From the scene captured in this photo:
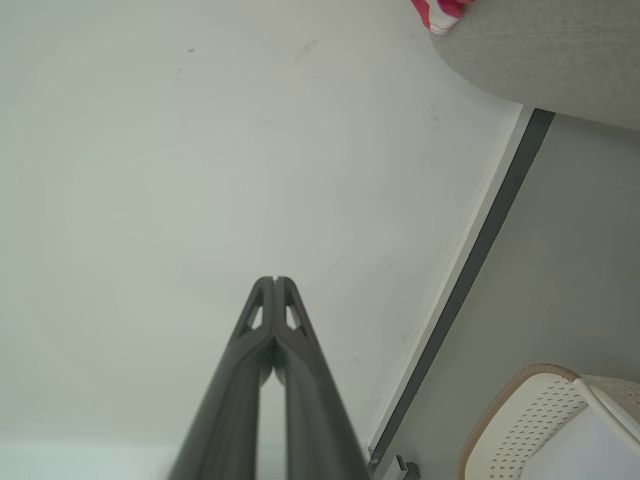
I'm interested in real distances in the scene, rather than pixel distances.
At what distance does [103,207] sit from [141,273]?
0.476ft

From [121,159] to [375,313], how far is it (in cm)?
59.1

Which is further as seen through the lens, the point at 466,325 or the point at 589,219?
the point at 466,325

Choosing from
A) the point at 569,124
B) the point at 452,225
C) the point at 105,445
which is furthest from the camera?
the point at 105,445

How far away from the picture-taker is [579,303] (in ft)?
1.720

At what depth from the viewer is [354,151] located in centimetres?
56.9

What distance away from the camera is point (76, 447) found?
2.638 ft

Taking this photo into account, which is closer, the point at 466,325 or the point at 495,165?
the point at 495,165

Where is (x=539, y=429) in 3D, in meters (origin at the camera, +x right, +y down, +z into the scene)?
(0.323, 0.279, 0.487)

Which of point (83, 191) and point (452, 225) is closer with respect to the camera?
point (83, 191)

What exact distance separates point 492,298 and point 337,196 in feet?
1.254

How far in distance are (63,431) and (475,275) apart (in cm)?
112.3

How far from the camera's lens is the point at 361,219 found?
24.87 inches

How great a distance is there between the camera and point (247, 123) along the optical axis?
516 mm

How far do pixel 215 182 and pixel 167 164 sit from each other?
0.080m

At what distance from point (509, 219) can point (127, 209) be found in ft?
2.324

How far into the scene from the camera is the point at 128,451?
2.789 feet

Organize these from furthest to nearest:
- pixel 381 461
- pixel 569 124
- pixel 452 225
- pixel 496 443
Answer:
pixel 381 461 → pixel 452 225 → pixel 569 124 → pixel 496 443

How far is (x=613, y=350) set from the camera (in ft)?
1.533

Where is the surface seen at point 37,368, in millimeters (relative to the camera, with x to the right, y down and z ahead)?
(-658, 298, 656)

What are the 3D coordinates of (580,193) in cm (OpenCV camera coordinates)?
(39.6, -7.1, 54.3)

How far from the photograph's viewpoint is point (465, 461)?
0.500 m

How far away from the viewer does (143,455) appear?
87.0 cm
